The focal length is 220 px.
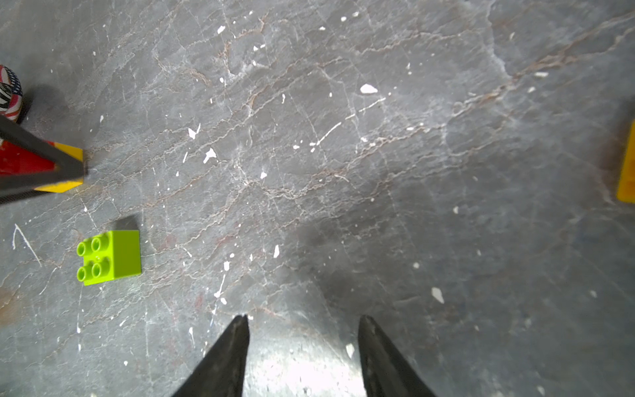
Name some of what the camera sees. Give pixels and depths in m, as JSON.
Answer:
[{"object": "lime brick", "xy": [113, 256], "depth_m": 0.152}]

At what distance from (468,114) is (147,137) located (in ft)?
0.724

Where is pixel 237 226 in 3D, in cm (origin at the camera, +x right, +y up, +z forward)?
(-4.4, -1.7, 14.4)

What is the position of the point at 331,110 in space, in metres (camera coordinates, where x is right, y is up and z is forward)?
(0.015, 0.049, 0.132)

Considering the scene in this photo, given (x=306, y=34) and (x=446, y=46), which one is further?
(x=306, y=34)

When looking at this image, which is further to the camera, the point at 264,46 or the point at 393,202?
the point at 264,46

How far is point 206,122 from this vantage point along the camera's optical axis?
0.530 ft

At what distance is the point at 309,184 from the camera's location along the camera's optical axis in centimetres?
13.1

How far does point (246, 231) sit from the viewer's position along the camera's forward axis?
0.142 m

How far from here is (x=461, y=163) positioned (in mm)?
107

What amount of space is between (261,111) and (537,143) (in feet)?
0.476

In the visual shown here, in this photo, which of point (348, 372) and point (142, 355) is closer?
point (348, 372)

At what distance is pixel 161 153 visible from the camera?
0.568 feet

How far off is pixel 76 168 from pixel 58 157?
13 millimetres

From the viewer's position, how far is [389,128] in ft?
0.394

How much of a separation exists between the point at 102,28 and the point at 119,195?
0.162 metres

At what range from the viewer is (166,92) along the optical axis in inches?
7.02

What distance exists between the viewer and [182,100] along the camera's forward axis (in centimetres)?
17.2
